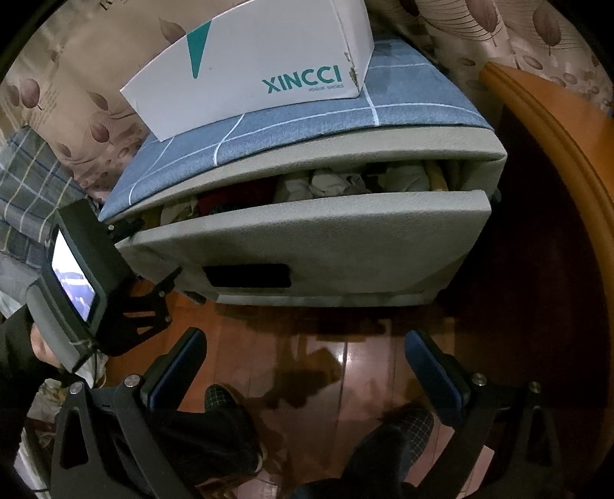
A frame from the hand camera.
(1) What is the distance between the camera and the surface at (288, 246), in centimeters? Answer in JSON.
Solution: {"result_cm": 19.0}
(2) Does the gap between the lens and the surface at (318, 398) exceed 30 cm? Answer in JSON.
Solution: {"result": true}
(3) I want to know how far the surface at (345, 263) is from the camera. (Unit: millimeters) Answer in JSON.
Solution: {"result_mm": 207}
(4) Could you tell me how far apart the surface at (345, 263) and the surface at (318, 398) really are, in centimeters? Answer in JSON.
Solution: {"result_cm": 41.1}
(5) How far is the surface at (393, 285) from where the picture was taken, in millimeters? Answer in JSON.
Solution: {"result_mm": 240}
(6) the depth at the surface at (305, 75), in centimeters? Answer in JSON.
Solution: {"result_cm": 15.5}
